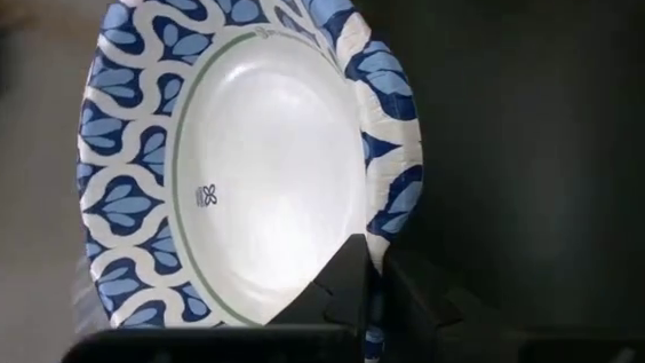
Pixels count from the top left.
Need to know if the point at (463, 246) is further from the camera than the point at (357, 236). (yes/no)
Yes
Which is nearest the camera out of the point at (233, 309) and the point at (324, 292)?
The point at (324, 292)
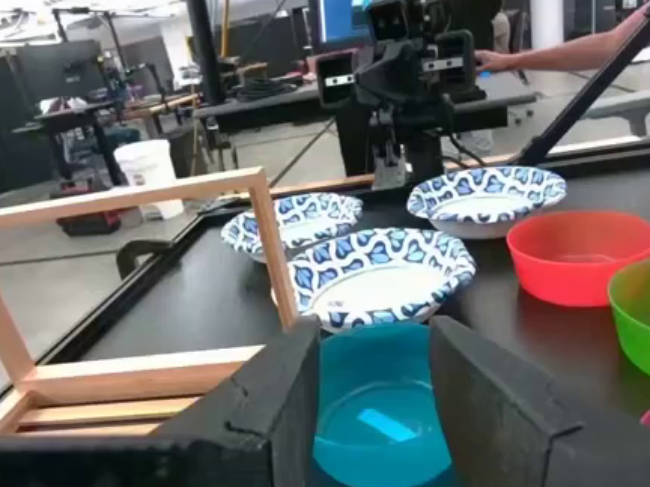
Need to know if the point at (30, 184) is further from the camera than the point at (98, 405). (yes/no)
Yes
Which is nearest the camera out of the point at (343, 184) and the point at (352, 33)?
The point at (343, 184)
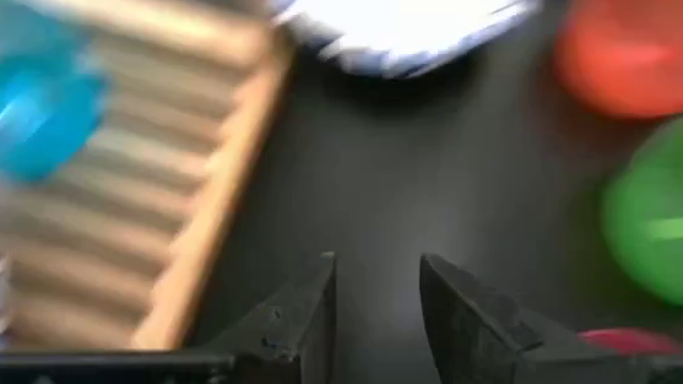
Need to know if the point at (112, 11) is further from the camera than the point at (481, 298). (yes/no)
Yes
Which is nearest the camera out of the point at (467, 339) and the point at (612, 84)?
The point at (467, 339)
